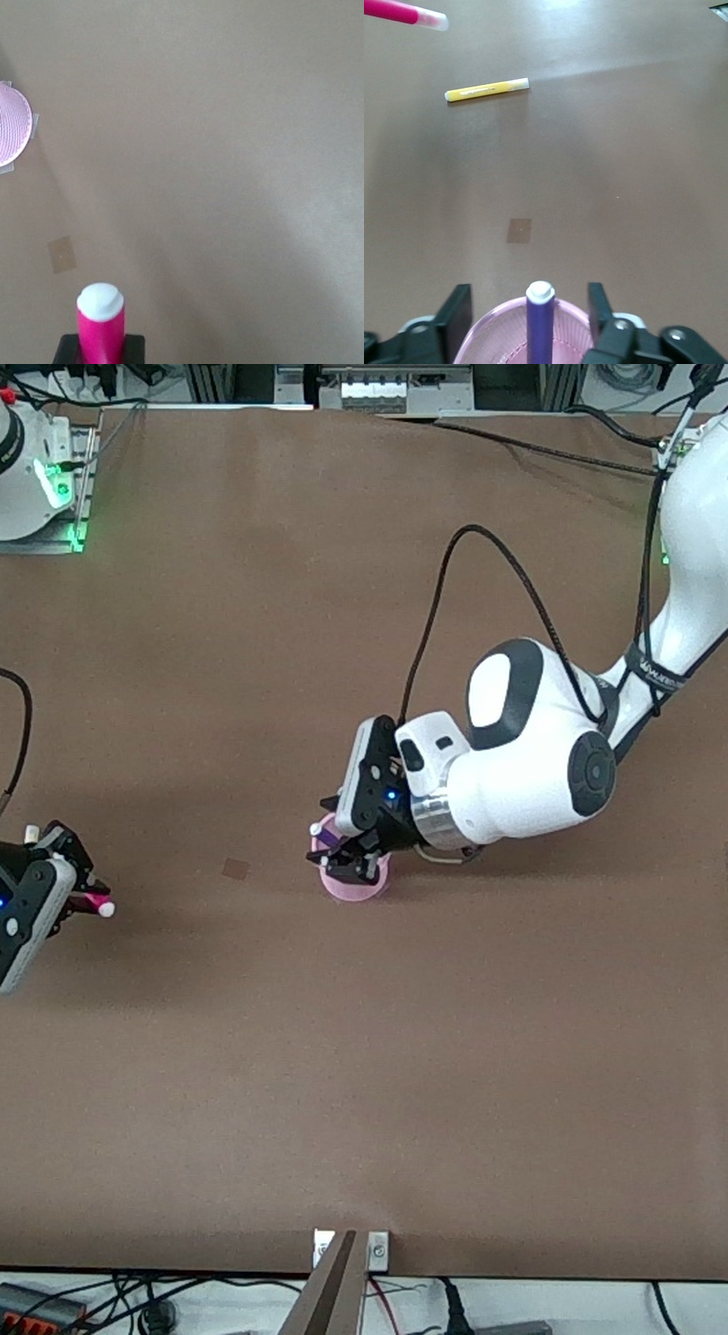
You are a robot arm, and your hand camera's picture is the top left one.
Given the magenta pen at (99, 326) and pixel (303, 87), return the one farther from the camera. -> Pixel (303, 87)
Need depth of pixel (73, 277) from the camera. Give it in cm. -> About 36.9 cm
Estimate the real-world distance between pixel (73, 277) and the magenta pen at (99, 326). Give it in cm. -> About 24.9 cm
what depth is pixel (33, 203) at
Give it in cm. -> About 38.9 cm
